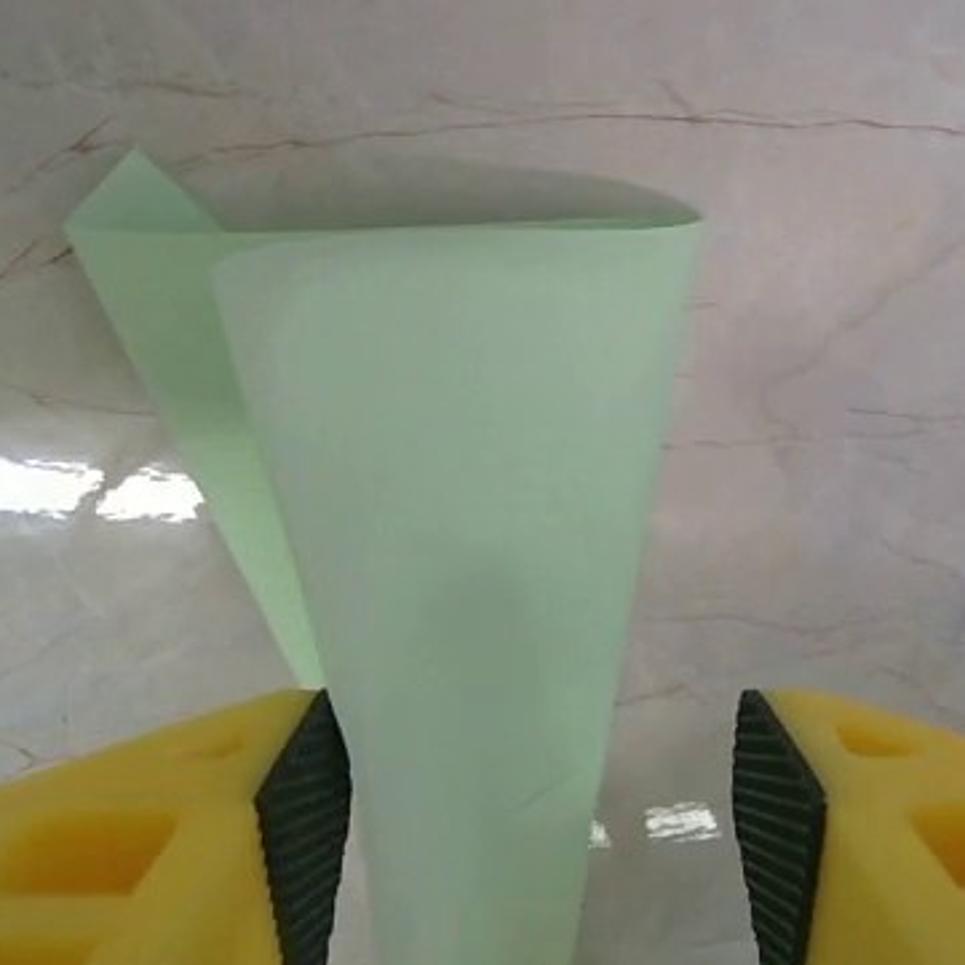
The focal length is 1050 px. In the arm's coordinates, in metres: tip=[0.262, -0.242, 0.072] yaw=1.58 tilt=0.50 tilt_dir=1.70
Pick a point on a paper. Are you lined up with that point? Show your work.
Paper: pixel (453, 388)
Going straight down, the gripper lands at: (333, 473)
Gap right in the picture ≈ 0.017 m
Gap up in the picture ≈ 0.009 m
Picture right, in the arm's axes = (cos(yaw), sin(yaw)) = (cos(1.58), sin(1.58)) = (-0.009, 1.000)
Picture up, in the arm's axes = (-sin(yaw), cos(yaw)) = (-1.000, -0.009)
Move = gap right · picture right + gap up · picture up = 0.017 · (-0.009, 1.000) + 0.009 · (-1.000, -0.009) = (-0.009, 0.017) m
New position = tip + move = (0.262, -0.242) + (-0.009, 0.017) = (0.253, -0.225) m
Distance to move = √((-0.009)² + 0.017²) = 0.019 m
Lined up (within 0.02 m)? 0.019 < 0.02, so yes
